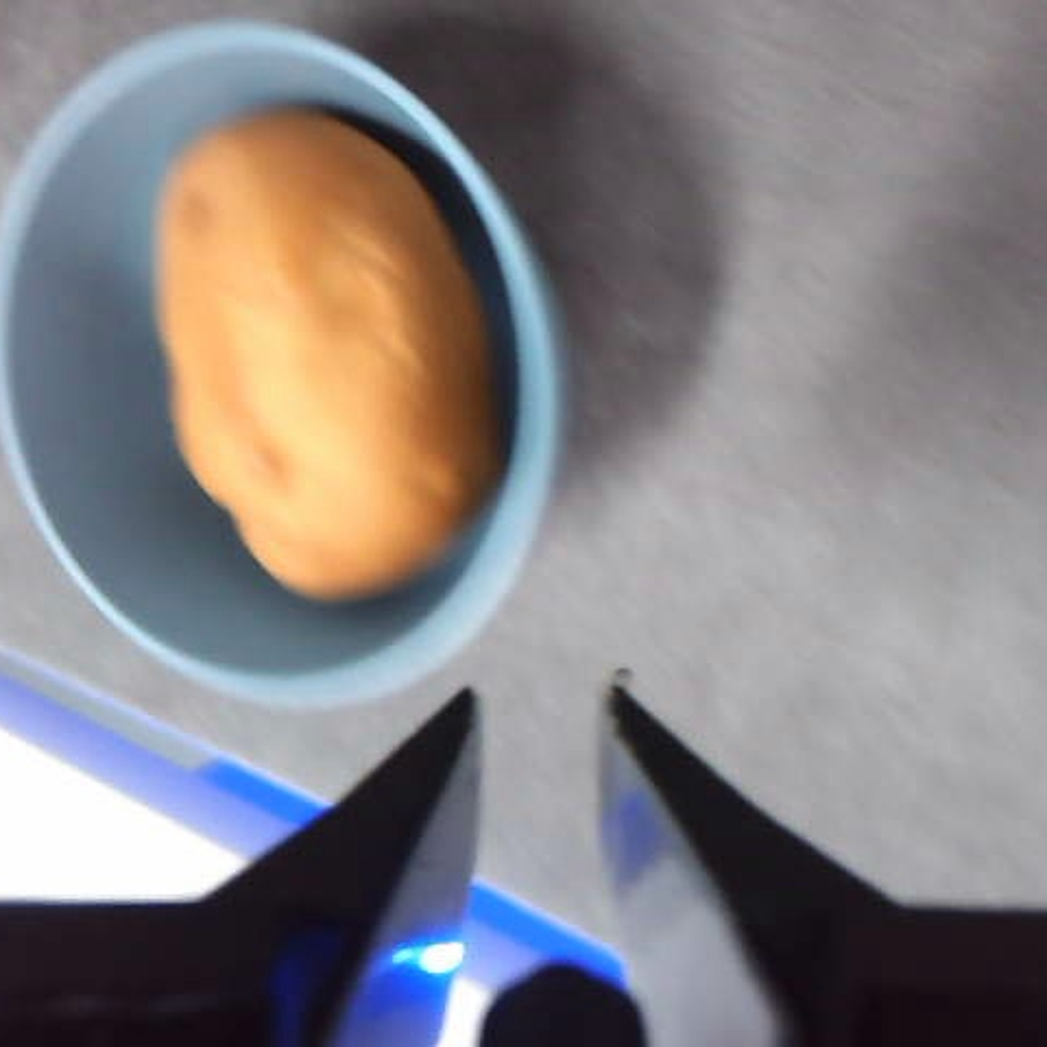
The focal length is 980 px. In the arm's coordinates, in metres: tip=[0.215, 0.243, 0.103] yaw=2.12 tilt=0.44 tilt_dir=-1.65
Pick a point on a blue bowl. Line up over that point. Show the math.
Blue bowl: pixel (123, 513)
Spot straight below the gripper: (689, 593)
Gap right in the picture ≈ -0.119 m
Gap up in the picture ≈ 0.016 m
Picture right, in the arm's axes = (cos(yaw), sin(yaw)) = (cos(2.12), sin(2.12)) = (-0.522, 0.853)
Picture up, in the arm's axes = (-sin(yaw), cos(yaw)) = (-0.853, -0.522)
Move = gap right · picture right + gap up · picture up = -0.119 · (-0.522, 0.853) + 0.016 · (-0.853, -0.522) = (0.048, -0.110) m
Target = tip + move = (0.215, 0.243) + (0.048, -0.110) = (0.263, 0.133) m
Length of the move = √(0.048² + (-0.110)²) = 0.120 m
Lined up before the move (within 0.02 m)? 0.120 ≥ 0.02, so no
